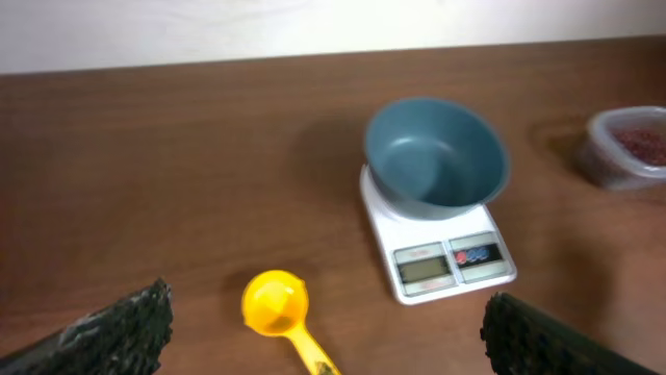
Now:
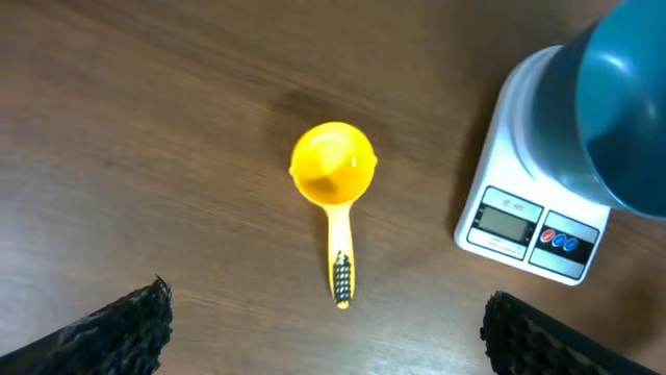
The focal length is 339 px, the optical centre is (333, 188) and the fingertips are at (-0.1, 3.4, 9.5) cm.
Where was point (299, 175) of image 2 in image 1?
[258, 324]
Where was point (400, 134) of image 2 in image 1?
[315, 258]
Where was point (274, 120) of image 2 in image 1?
[225, 300]
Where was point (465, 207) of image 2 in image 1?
[388, 275]
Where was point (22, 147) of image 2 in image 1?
out of view
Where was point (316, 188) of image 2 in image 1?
[276, 326]
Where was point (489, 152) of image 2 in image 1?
[377, 231]
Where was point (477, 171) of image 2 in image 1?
[379, 247]
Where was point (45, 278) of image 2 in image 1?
out of view
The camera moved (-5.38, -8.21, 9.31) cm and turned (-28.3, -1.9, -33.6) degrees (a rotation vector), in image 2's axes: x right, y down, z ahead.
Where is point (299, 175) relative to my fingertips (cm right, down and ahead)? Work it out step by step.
Same point in image 1: (258, 324)
Lens distortion: small
Without the rotation = (258, 324) rotated by (28.3, 1.9, 33.6) degrees = (259, 101)
Shift in y = 101 - 175 = -74 px
Pixels from centre = 101 - 188 = -87 px
Depth = (focal length * move down - pixels from centre * move ahead) / shift = (339 * (-8.21) - (-87) * 9.31) / (-74) = (-2783.19 - (-809.97)) / (-74) = -1973.22 / (-74) = 26.7 cm
Right of the camera = (x - centre x) * depth / focal length = (299 - 333) * 26.7 / 339 = -2.7 cm
Down from the camera = (y - centre y) * depth / focal length = (175 - 188) * 26.7 / 339 = -1.0 cm
Offset = (right, down, depth) - fingertips = (-2.7, -1.0, 26.7) - (-0.1, 3.4, 9.5) = (-2.6, -4.4, 17.2) cm
Would closing now pinch that exact spot? no
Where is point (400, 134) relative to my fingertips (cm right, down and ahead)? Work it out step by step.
Same point in image 1: (315, 258)
Lens distortion: small
Without the rotation = (315, 258) rotated by (28.3, 1.9, 33.6) degrees = (338, 77)
Shift in x = 338 - 400 = -62 px
Pixels from centre = 338 - 333 = 5 px
Depth = (focal length * move right - pixels from centre * move ahead) / shift = (339 * (-5.38) - 5 * 9.31) / (-62) = (-1823.82 - 46.55) / (-62) = -1870.37 / (-62) = 30.2 cm
Right of the camera = (x - centre x) * depth / focal length = (400 - 333) * 30.2 / 339 = 6.0 cm
Down from the camera = (y - centre y) * depth / focal length = (134 - 188) * 30.2 / 339 = -4.8 cm
Offset = (right, down, depth) - fingertips = (6.0, -4.8, 30.2) - (-0.1, 3.4, 9.5) = (6.1, -8.2, 20.7) cm
Would closing now pinch that exact spot? no
